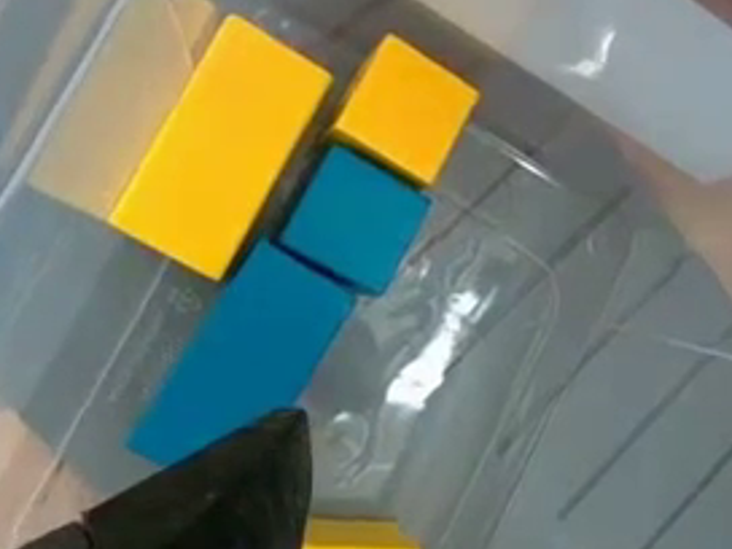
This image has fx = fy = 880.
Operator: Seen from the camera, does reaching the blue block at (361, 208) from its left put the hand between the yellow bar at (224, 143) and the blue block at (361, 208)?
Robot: yes
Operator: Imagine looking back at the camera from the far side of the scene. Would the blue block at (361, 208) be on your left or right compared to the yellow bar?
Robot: left
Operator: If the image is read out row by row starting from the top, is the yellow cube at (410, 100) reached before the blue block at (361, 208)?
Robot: yes
